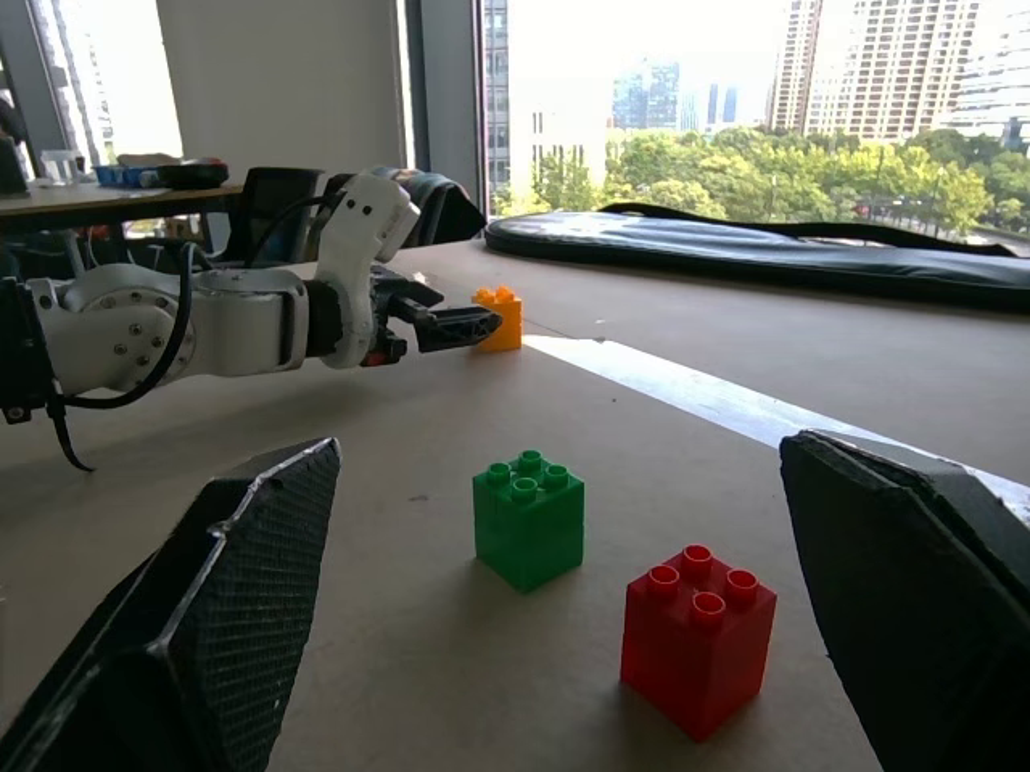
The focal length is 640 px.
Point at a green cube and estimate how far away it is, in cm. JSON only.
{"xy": [527, 499], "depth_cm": 22.3}
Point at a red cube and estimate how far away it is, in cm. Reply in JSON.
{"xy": [699, 615], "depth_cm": 16.3}
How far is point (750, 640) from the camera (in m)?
0.17
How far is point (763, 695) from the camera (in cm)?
19.1
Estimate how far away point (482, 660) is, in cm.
20.7
